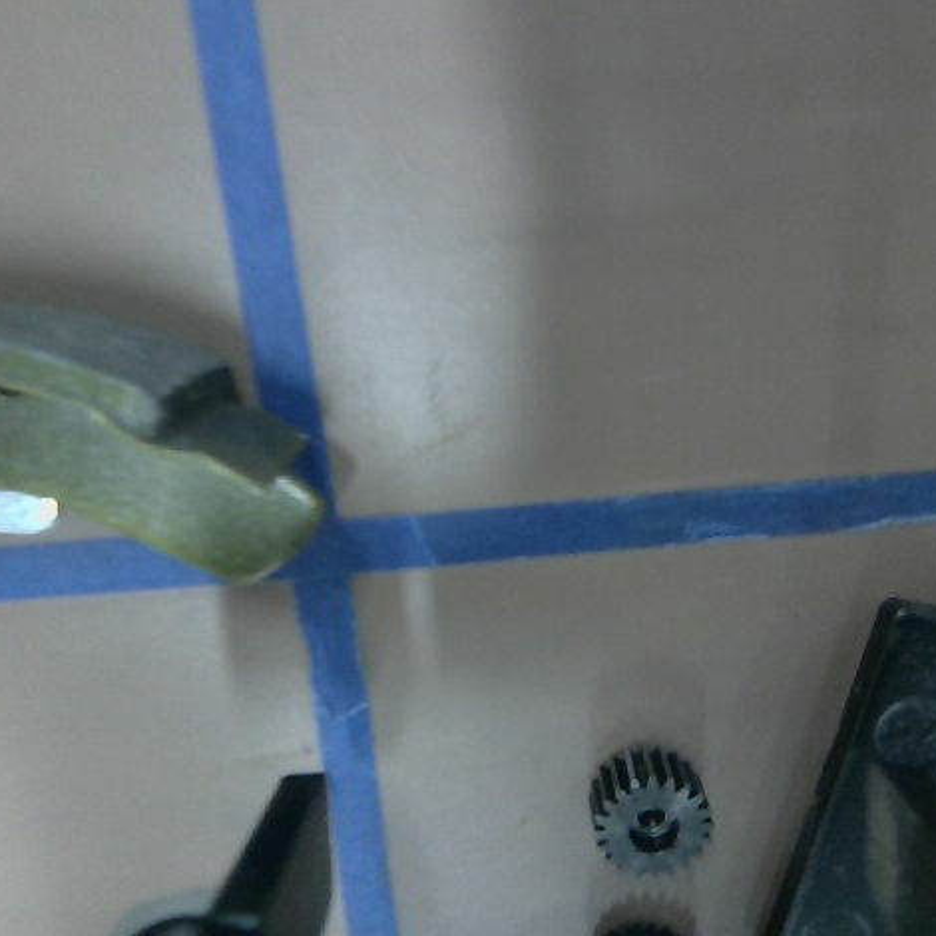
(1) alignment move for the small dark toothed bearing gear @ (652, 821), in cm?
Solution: right: 1.2 cm, down: 1.1 cm
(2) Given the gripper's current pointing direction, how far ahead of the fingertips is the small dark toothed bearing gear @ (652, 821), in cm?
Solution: 1.1 cm
